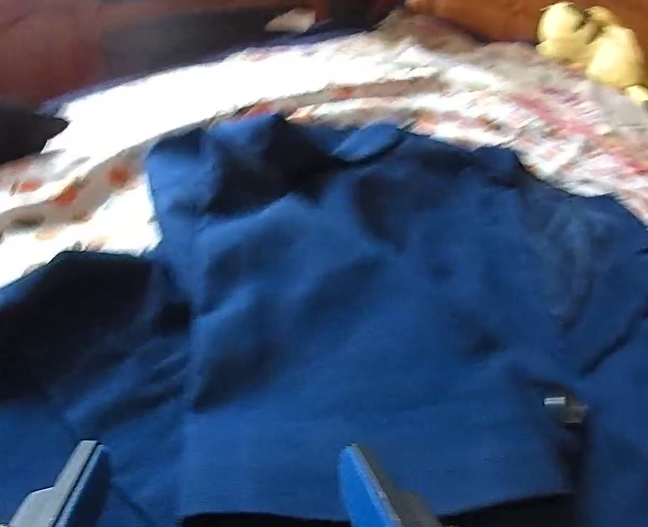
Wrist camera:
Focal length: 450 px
Prompt: Estimate depth: the surface at 167,497. A rough figure will do.
Response: Around 15cm

Prompt: Could you estimate how far the surface at 112,284 is from the camera? A rough figure will do.
Response: Around 21cm

Prompt: From where this photo was taken, how far away is the surface at 110,504? A rough figure will do.
Response: Around 14cm

Prompt: Distance of the surface at 112,284 relative to the surface at 255,369? A rough figure will do.
Response: Around 9cm

Prompt: Of the surface at 124,445 and the surface at 255,382, which has the smaller depth?
Response: The surface at 124,445

Prompt: Calculate the distance from the surface at 167,497 to the surface at 255,382. A rough figure will do.
Response: Around 7cm

Prompt: I need to know which is nearer the camera, the surface at 193,11 or the surface at 255,369.
Response: The surface at 255,369

